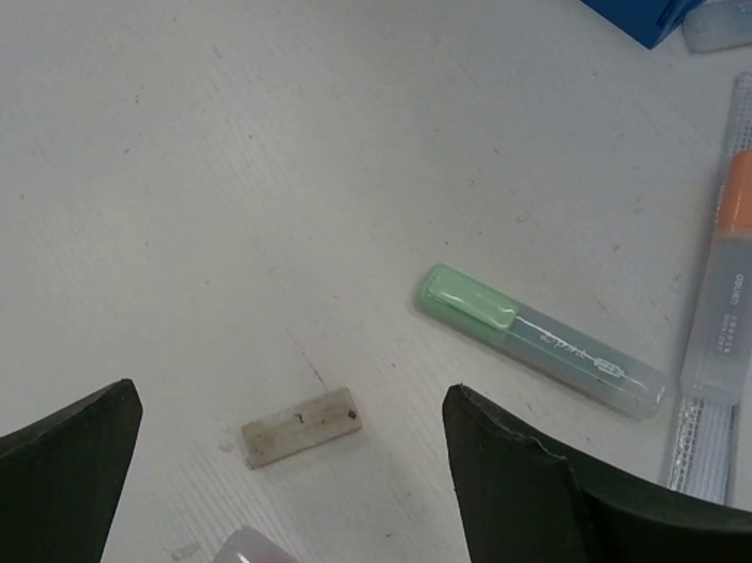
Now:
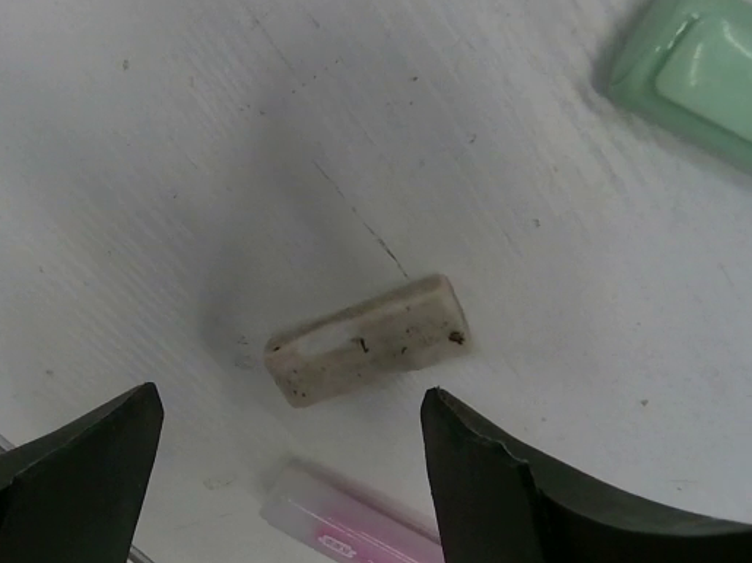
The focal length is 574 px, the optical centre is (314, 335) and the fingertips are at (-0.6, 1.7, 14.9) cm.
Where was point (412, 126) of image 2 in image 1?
[334, 316]
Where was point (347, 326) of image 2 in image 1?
[293, 409]
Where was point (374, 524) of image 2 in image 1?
out of view
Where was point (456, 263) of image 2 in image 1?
[353, 383]
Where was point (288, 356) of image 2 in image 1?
[256, 426]
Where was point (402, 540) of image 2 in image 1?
out of view
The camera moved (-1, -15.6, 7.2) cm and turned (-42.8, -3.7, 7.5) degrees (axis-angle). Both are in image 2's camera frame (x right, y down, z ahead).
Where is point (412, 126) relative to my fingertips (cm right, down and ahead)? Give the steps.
In image 1: (334, 316)
Lens distortion: small
With the camera's turn undone = (334, 316) rotated by (42.8, 3.7, -7.5) degrees = (348, -241)
Parallax in y = -241 - 126 = -367 px
Pixels from centre = -241 - 335 = -576 px
Depth = (focal length * move down - pixels from centre * move ahead) / parallax = (574 * (-15.6) - (-576) * 7.2) / (-367) = (-8954.4 - (-4147.2)) / (-367) = -4807.2 / (-367) = 13.1 cm
Right of the camera = (x - centre x) * depth / focal length = (412 - 314) * 13.1 / 574 = 2.2 cm
Down from the camera = (y - centre y) * depth / focal length = (126 - 335) * 13.1 / 574 = -4.8 cm
Offset = (right, down, depth) - fingertips = (2.2, -4.8, 13.1) - (-0.6, 1.7, 14.9) = (2.8, -6.5, -1.8) cm
Is that point where the fingertips would close? no
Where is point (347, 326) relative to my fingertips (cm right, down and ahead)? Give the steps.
In image 1: (293, 409)
Lens distortion: small
With the camera's turn undone = (293, 409) rotated by (42.8, 3.7, -7.5) degrees = (310, -72)
Parallax in y = -72 - 326 = -398 px
Pixels from centre = -72 - 335 = -407 px
Depth = (focal length * move down - pixels from centre * move ahead) / parallax = (574 * (-15.6) - (-407) * 7.2) / (-398) = (-8954.4 - (-2930.4)) / (-398) = -6024 / (-398) = 15.1 cm
Right of the camera = (x - centre x) * depth / focal length = (347 - 314) * 15.1 / 574 = 0.9 cm
Down from the camera = (y - centre y) * depth / focal length = (326 - 335) * 15.1 / 574 = -0.2 cm
Offset = (right, down, depth) - fingertips = (0.9, -0.2, 15.1) - (-0.6, 1.7, 14.9) = (1.5, -1.9, 0.2) cm
Is that point where the fingertips would close? no
